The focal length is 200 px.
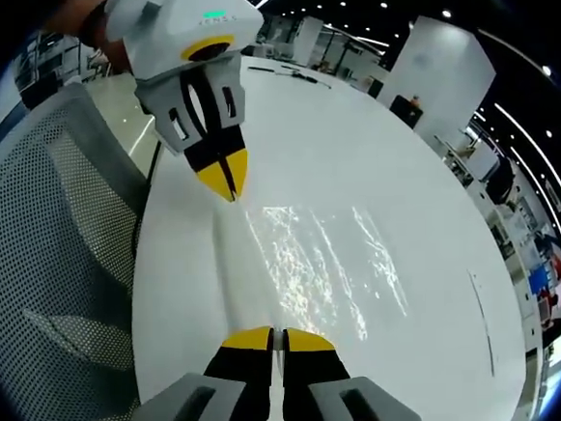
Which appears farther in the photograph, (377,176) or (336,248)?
(377,176)

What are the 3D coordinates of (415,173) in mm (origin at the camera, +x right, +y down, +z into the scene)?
(402, -119, 502)

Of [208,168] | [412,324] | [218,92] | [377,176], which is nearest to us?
[218,92]

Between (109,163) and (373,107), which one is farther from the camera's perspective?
(373,107)

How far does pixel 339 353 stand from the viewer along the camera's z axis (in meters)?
0.152

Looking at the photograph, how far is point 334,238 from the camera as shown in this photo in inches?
9.55

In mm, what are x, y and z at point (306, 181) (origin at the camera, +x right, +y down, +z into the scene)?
(39, -44, 301)

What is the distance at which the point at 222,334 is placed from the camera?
140mm

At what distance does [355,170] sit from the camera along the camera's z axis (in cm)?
37.3

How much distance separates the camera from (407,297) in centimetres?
21.4

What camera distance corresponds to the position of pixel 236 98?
14.8 cm

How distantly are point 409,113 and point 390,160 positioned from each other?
2041 millimetres

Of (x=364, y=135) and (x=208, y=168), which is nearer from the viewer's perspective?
(x=208, y=168)

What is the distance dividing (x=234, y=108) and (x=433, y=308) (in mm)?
355

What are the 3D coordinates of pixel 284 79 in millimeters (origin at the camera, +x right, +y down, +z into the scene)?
(19, -579, 761)

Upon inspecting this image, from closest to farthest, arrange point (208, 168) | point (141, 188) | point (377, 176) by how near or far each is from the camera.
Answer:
point (208, 168) → point (141, 188) → point (377, 176)

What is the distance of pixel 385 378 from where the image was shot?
138 mm

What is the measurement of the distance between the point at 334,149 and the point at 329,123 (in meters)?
0.155

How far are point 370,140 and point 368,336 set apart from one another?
523mm

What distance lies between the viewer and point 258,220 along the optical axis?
22.8 centimetres

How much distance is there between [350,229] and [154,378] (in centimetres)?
27.9

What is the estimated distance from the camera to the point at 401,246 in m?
0.272

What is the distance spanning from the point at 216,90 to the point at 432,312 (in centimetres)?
37.2
